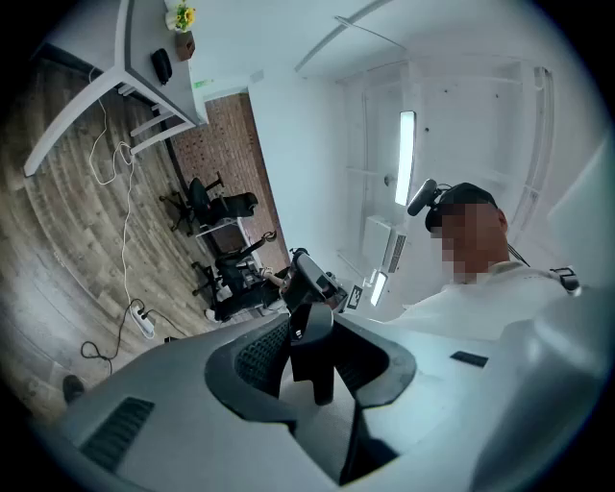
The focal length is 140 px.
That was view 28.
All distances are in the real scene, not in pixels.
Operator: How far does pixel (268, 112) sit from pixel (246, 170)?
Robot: 0.98m.
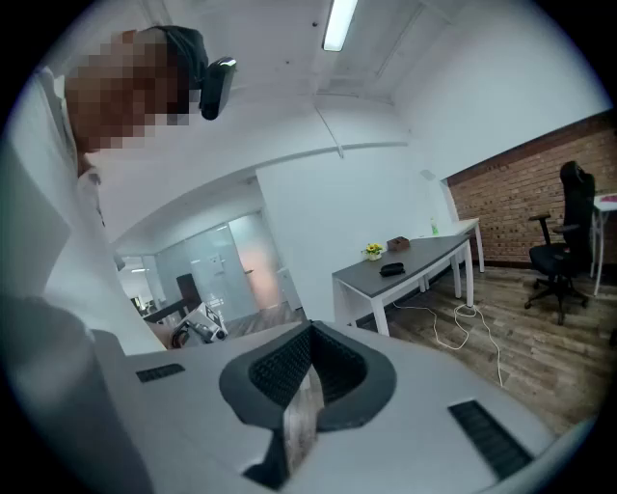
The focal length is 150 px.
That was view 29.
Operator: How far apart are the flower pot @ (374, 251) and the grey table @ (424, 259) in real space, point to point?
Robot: 0.52m.
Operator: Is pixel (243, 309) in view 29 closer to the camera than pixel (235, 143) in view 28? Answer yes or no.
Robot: No.
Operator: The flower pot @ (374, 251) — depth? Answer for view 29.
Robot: 1.40m.
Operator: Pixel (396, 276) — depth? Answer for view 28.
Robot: 2.82m.
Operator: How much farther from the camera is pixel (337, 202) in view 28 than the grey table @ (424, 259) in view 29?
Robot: 2.11m.
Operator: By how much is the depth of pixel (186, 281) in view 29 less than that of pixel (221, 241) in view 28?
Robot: 0.99m.
